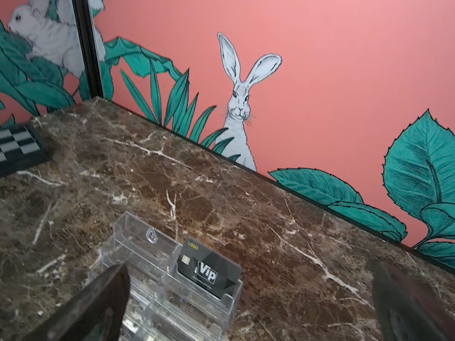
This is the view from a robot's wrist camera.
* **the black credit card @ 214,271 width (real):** 4.6 centimeters
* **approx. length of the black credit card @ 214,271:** 8.6 centimeters
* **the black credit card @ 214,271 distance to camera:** 32.2 centimeters
